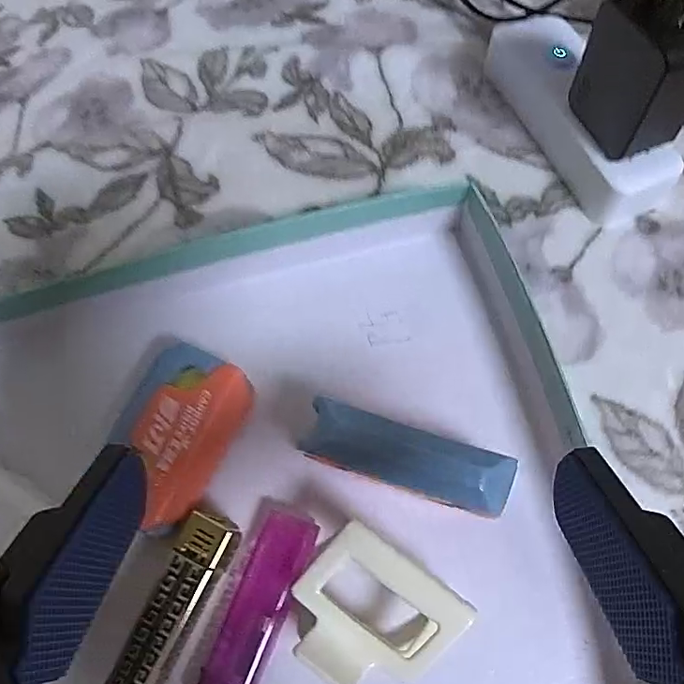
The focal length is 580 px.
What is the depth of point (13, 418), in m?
0.217
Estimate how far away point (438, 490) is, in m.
0.168
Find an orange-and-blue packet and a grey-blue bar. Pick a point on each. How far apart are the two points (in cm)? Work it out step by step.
Orange-and-blue packet: pixel (189, 441), depth ~ 19.0 cm
Grey-blue bar: pixel (410, 459), depth ~ 16.8 cm
Gap in the image plane ~ 7.4 cm
Depth gap = 19.0 - 16.8 = 2.2 cm
Straight-line distance = sqrt(gap in the image plane**2 + depth gap**2) = sqrt(7.4**2 + 2.2**2) = 7.7 cm
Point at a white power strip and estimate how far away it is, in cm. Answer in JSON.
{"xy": [550, 103], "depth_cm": 25.1}
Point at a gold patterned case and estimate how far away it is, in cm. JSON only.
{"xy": [171, 614], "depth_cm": 16.5}
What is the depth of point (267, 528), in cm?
18.8
